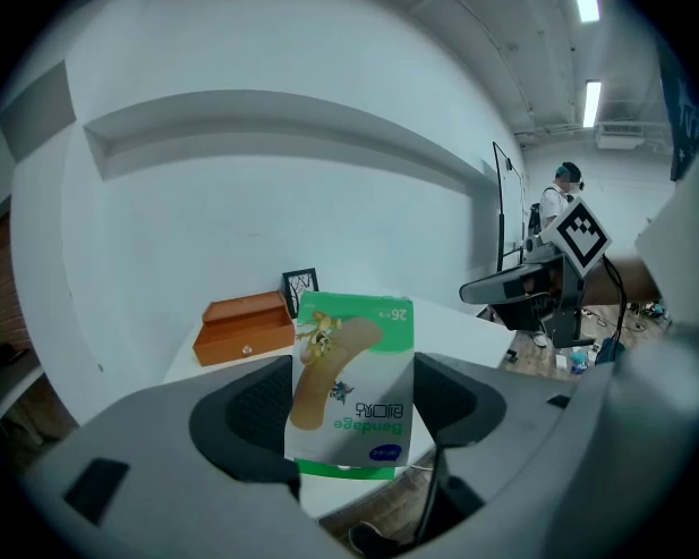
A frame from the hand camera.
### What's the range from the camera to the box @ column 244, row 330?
498 mm from the camera.

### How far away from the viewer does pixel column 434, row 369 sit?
Looks like 67 mm.

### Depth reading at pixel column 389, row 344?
90 mm.

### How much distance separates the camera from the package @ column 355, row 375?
That's 83 mm.

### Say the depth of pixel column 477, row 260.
1607 mm, roughly.

